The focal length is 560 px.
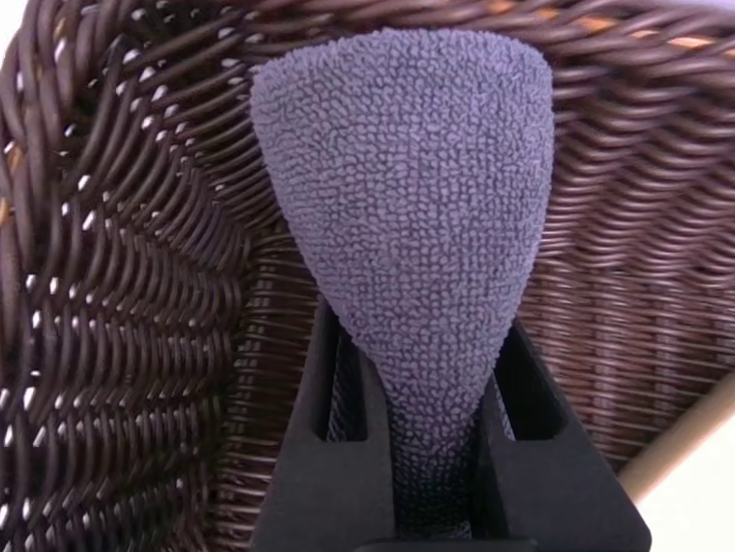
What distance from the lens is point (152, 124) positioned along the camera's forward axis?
142 mm

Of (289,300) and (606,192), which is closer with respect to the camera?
(606,192)

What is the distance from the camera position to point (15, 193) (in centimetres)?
10.8

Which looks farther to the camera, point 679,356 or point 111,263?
point 679,356

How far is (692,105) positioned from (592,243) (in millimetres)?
77

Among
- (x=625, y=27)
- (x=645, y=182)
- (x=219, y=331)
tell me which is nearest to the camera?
(x=625, y=27)

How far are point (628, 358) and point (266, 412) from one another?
0.443ft

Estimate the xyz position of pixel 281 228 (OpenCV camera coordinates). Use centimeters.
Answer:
(-3.2, -1.8, 21.1)

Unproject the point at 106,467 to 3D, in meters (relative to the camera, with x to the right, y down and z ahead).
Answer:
(-0.067, 0.049, 0.140)

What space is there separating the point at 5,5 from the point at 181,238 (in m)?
0.149

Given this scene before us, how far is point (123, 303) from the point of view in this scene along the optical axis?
0.472ft

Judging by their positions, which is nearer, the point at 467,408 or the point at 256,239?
the point at 467,408

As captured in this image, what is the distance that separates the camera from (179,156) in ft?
0.512

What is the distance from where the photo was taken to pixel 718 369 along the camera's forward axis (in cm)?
20.8

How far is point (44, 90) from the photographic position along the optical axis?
0.111 meters

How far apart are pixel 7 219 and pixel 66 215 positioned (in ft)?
0.046

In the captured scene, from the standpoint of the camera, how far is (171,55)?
5.17 inches

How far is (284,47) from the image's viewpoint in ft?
0.435

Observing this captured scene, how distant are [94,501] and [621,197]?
171mm

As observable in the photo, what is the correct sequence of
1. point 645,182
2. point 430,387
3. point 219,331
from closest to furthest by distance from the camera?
point 430,387 < point 645,182 < point 219,331

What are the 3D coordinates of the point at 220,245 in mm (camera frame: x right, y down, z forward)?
(-50, -10, 191)

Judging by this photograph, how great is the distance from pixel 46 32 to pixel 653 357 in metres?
0.212

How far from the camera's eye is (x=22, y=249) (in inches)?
4.24
